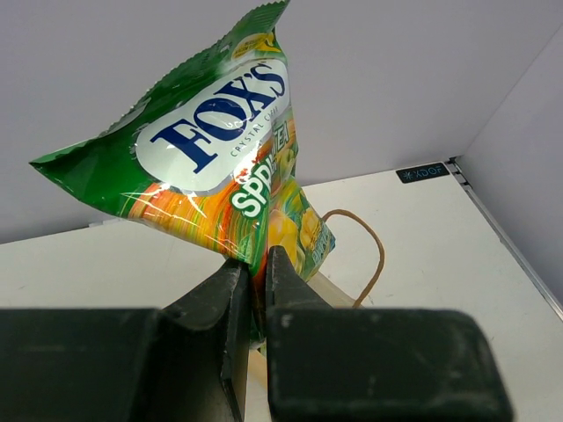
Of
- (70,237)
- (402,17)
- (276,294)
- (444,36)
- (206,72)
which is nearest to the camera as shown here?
(276,294)

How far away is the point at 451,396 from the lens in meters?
0.029

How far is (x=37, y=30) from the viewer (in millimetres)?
321

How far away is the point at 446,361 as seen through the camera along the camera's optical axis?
0.031 m

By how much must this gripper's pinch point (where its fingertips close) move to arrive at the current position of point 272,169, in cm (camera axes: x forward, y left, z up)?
(-1.6, -0.4, 3.4)

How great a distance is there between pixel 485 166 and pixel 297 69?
18.23 inches

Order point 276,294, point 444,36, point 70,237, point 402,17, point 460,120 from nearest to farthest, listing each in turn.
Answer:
1. point 276,294
2. point 402,17
3. point 444,36
4. point 70,237
5. point 460,120

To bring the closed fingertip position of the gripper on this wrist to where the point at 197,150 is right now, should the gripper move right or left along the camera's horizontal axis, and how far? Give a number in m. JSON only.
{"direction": "left", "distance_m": 0.022}

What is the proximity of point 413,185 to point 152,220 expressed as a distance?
633mm

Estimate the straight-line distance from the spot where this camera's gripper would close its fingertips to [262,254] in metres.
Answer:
0.028

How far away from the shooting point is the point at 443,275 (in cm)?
55.6

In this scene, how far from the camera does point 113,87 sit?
0.389 meters

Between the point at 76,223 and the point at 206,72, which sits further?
the point at 76,223

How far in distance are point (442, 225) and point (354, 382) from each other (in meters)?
0.654

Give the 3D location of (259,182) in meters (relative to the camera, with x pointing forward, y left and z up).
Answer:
(0.126, 0.006, 0.012)

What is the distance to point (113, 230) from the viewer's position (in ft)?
1.830

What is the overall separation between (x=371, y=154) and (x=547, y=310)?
14.75 inches

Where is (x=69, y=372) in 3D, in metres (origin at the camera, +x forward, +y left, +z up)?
(0.030, 0.018, -0.014)

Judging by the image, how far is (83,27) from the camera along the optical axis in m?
0.331

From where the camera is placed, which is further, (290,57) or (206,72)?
(290,57)

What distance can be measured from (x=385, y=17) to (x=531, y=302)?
483 mm

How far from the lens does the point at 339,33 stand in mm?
419

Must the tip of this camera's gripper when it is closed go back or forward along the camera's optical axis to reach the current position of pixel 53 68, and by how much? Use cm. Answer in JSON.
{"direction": "forward", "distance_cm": 20.3}

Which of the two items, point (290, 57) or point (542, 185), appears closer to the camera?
point (290, 57)

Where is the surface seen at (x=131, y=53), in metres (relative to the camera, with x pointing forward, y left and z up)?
(0.365, 0.153, 0.172)

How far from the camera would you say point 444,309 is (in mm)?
523

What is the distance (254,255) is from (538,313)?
603 millimetres
